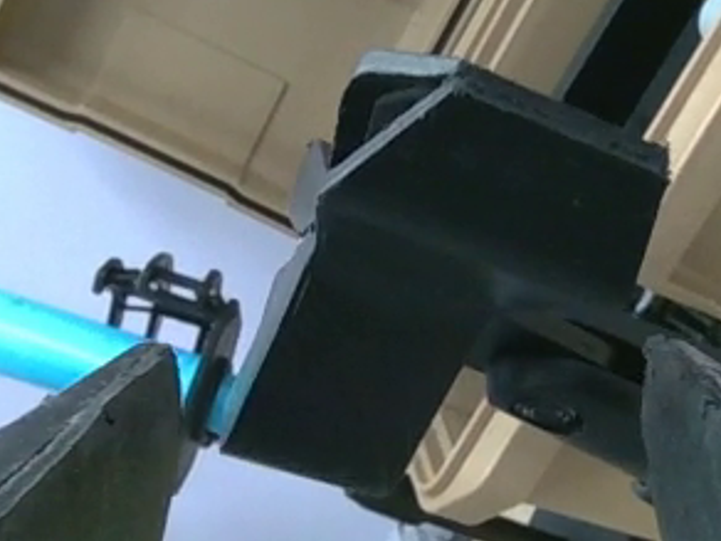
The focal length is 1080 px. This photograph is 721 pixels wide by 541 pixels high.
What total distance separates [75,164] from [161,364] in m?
0.548

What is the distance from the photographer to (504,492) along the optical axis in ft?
1.229

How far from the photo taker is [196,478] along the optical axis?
2.517 ft

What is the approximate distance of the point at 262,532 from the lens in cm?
79.2

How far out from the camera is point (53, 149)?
0.659m

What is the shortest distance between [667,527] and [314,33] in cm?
49.1

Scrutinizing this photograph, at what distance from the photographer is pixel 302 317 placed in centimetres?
15.4

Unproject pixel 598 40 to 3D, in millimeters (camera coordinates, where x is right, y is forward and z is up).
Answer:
(120, 529, 115)

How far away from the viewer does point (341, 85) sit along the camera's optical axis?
1.981 ft

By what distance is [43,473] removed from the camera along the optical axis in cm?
9.9

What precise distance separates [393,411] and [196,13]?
0.455 meters

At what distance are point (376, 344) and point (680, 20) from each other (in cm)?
43.3

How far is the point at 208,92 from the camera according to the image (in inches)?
23.59

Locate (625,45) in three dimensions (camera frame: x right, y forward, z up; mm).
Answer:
(135, 534, 114)

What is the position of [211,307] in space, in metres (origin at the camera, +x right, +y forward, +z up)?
(-0.061, 0.447, -0.015)

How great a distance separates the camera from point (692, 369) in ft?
0.411

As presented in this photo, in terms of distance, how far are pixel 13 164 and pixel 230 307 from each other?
27.9 centimetres
